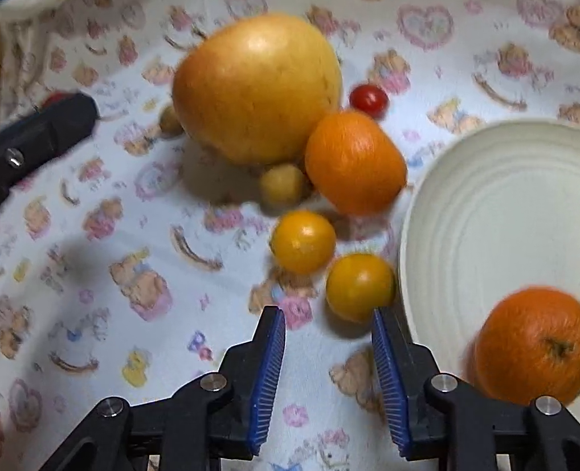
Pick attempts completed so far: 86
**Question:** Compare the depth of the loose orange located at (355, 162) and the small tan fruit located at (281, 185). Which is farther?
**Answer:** the small tan fruit

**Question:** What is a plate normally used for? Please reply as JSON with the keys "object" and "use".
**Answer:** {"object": "plate", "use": "holding or serving food"}

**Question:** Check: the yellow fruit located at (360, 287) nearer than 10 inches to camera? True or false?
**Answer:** true

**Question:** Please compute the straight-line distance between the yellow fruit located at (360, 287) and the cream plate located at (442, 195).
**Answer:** ~2.4 inches

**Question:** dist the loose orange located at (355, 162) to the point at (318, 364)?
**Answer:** ~3.4 inches

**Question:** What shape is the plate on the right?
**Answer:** Round

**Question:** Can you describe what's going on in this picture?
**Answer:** A black gripper hovers over a cloth printed with little teddy bears, where assorted round fruits lie beside a pale plate that has an orange fruit on it.

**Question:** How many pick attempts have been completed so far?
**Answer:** 86 pick attempts

